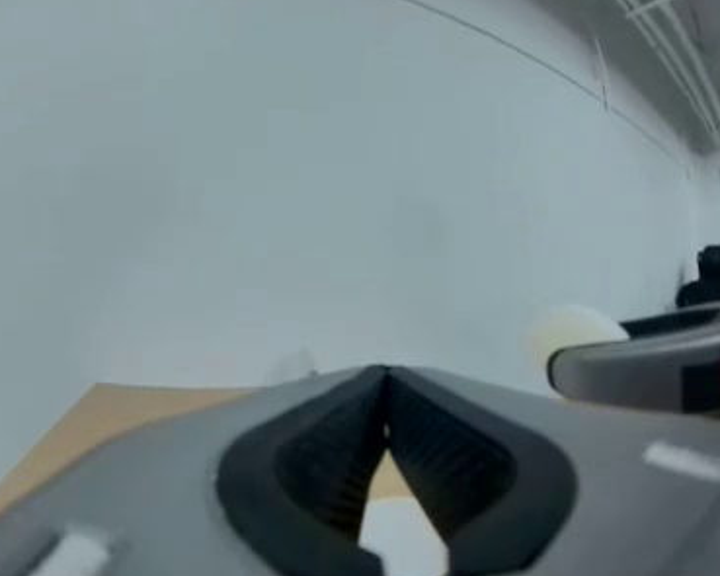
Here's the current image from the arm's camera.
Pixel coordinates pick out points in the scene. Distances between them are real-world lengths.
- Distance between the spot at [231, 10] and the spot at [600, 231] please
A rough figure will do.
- Approx. 192 cm
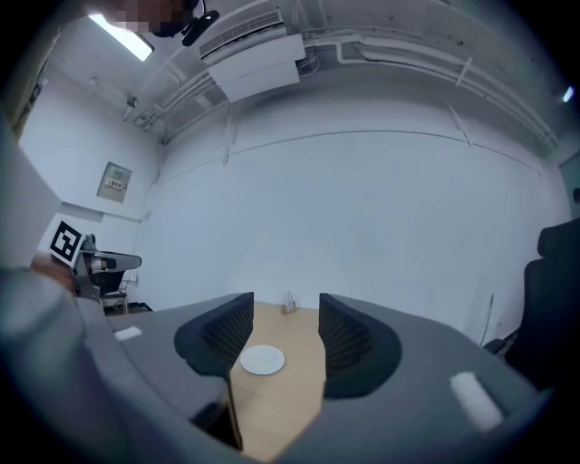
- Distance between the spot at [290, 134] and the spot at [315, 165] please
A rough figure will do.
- Approx. 44 cm
